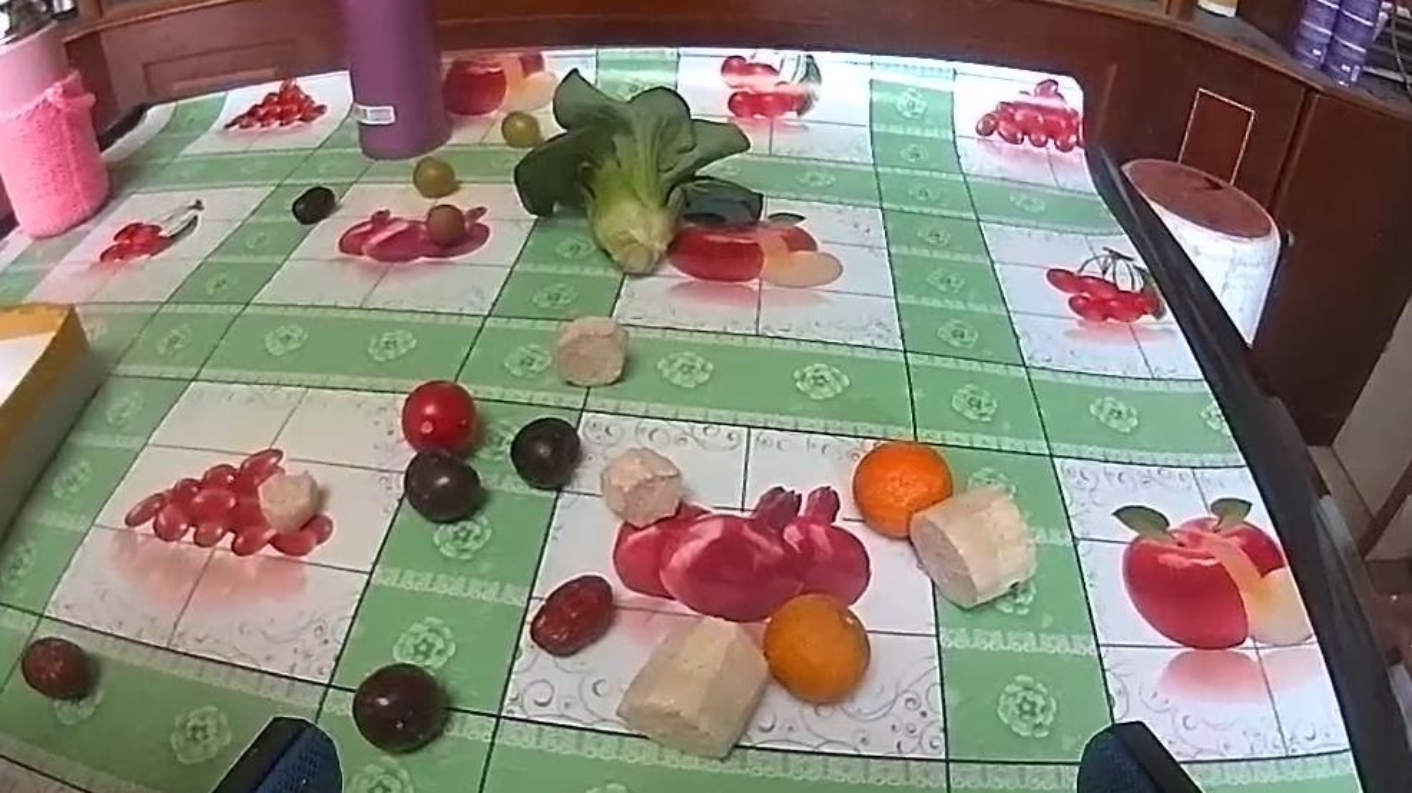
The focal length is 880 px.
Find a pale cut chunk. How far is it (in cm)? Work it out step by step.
Pixel: (690, 700)
Endpoints: (667, 746), (730, 621)
Span in pixels = sqrt((730 - 667)^2 + (746 - 621)^2) = 140 px
True span ≈ 4.0 cm
Distance = focal length * true span / span in pixels = 880 * 4.0 / 140 = 25.1 cm
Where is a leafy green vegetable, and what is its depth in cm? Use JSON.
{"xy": [626, 163], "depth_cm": 42.6}
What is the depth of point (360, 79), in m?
0.498
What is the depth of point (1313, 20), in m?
0.987
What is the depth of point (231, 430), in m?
0.340
